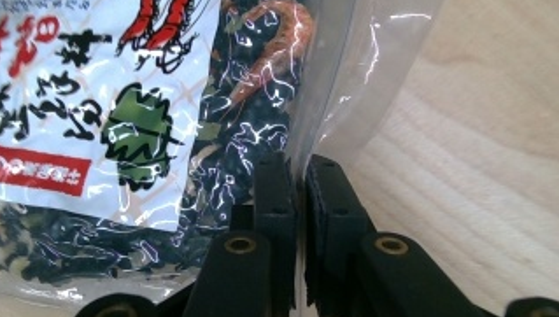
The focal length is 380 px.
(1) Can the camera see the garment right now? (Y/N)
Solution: N
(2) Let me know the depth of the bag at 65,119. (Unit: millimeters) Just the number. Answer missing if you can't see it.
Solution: 127
